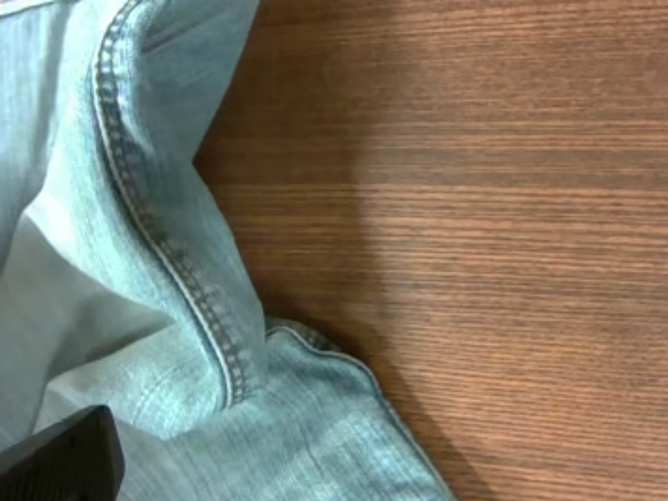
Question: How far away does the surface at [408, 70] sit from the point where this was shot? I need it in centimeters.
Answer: Its depth is about 23 cm.

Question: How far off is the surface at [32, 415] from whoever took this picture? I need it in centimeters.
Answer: 27 cm or so.

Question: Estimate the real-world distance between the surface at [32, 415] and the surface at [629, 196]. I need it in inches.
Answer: Looks like 10 in.

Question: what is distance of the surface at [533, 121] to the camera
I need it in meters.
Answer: The camera is 0.21 m from the surface at [533, 121].

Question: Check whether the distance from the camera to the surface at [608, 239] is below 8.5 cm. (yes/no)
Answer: no

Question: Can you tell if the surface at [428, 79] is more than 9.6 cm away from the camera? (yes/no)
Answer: yes

